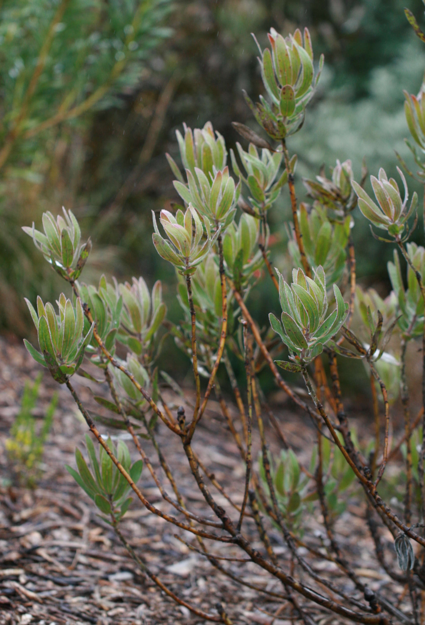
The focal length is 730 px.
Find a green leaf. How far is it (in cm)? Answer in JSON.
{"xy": [68, 329], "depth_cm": 62.4}
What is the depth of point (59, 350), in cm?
62.4
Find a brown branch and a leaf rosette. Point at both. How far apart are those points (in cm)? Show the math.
Brown branch: pixel (220, 345), depth ~ 65.4 cm
Leaf rosette: pixel (285, 83), depth ~ 68.4 cm
Gap in the image plane ~ 25.3 cm
Depth gap = 68.4 - 65.4 = 3.0 cm
Straight-line distance = sqrt(gap in the image plane**2 + depth gap**2) = sqrt(25.3**2 + 3.0**2) = 25.5 cm
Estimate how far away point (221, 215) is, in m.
0.652
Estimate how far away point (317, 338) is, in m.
0.584
